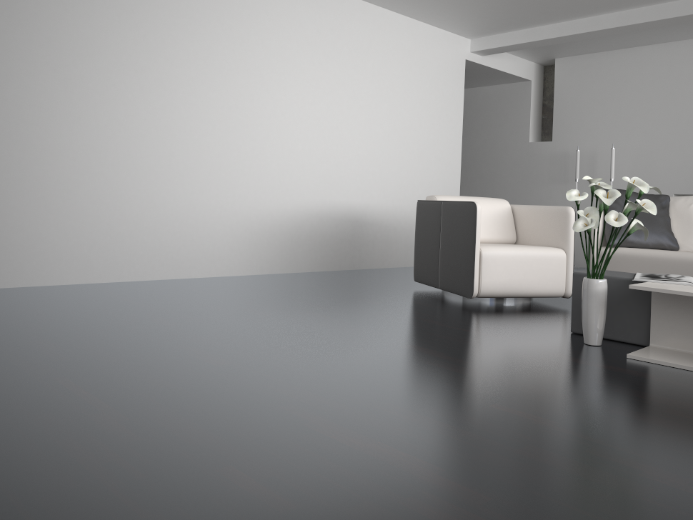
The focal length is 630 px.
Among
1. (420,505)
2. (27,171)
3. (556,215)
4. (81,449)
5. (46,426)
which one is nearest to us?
(420,505)

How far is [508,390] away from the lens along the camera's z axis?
221 cm

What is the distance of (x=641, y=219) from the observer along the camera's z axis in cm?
471

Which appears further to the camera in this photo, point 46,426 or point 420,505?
point 46,426

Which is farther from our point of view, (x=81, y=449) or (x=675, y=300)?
(x=675, y=300)

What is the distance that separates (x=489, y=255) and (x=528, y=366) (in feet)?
4.94

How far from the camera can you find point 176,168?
4.52 metres

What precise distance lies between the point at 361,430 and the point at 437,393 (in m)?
0.45

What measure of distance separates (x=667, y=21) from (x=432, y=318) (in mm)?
3875

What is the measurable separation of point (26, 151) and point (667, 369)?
365 cm

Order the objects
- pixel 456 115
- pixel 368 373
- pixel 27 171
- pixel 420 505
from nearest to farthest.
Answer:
pixel 420 505
pixel 368 373
pixel 27 171
pixel 456 115

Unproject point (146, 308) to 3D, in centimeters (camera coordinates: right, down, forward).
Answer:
(-106, 25, 339)

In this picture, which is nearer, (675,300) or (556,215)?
(675,300)

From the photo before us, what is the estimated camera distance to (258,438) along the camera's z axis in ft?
5.50

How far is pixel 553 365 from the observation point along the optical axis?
260 cm

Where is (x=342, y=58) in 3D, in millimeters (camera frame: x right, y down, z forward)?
(-36, -1806, 5500)

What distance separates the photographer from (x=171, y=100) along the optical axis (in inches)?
174

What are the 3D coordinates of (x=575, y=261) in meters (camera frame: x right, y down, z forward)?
(2.68, 0.01, 7.42)

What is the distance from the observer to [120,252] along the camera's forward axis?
431 centimetres

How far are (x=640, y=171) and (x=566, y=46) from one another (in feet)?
5.30

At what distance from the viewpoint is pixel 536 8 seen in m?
5.61

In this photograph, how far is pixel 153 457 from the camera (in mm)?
1525

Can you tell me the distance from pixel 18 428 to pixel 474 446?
1.16 m
